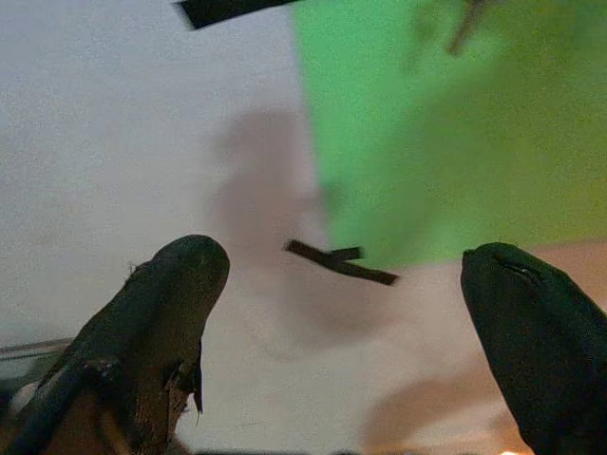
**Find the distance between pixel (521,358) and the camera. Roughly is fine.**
7cm.

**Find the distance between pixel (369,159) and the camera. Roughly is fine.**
31cm.

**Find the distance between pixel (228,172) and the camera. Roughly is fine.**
31cm.

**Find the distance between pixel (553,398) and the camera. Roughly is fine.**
6cm.

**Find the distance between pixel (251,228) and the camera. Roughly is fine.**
35cm.

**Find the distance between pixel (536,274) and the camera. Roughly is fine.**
8cm.

